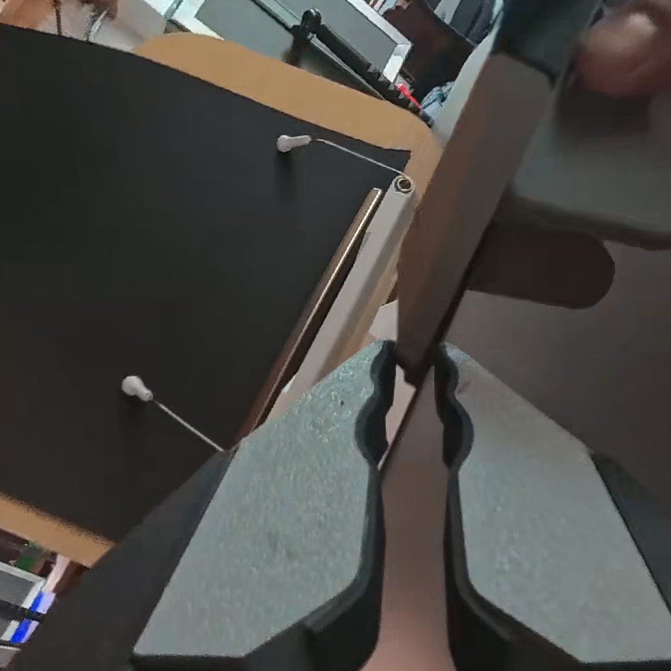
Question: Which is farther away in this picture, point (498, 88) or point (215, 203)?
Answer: point (215, 203)

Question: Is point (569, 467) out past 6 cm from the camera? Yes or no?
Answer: Yes.

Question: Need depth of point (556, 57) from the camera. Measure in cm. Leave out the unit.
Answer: 11.6

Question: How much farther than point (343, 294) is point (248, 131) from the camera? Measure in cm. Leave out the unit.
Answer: 8.0

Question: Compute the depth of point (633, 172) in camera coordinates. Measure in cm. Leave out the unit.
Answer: 12.3

